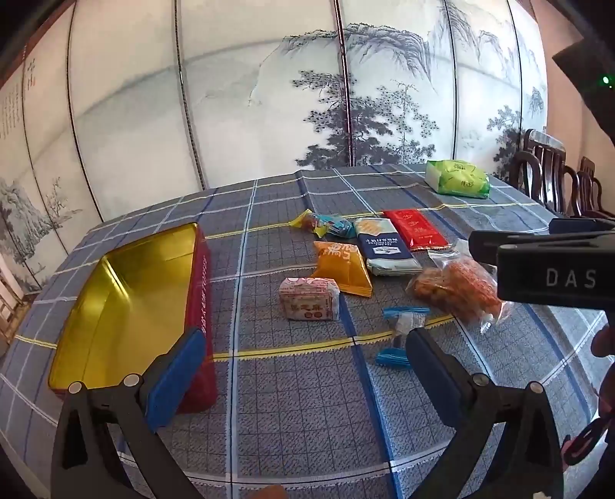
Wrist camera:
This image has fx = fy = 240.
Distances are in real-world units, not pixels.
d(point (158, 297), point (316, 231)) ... 22.5 centimetres
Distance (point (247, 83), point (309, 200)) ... 46.7 centimetres
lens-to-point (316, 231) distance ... 31.3 centimetres
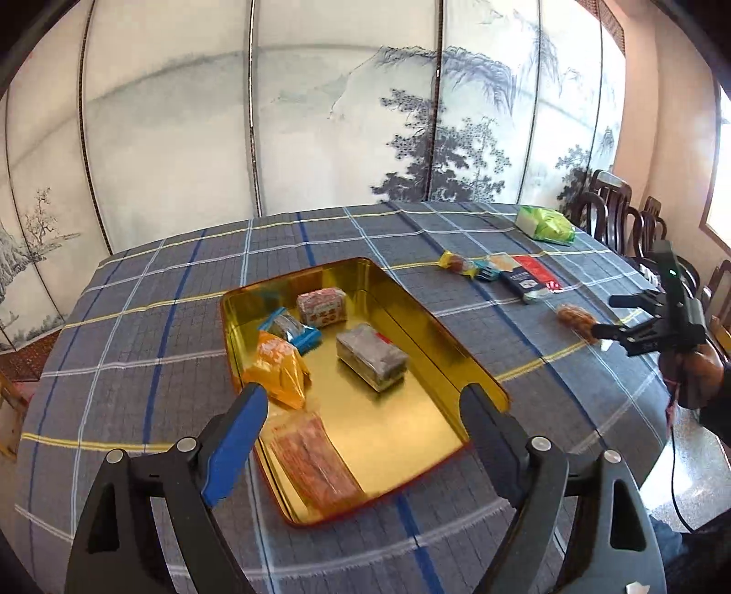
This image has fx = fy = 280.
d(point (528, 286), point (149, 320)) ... 53.8 centimetres
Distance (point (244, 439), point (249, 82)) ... 73.9 centimetres
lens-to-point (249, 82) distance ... 46.5 centimetres
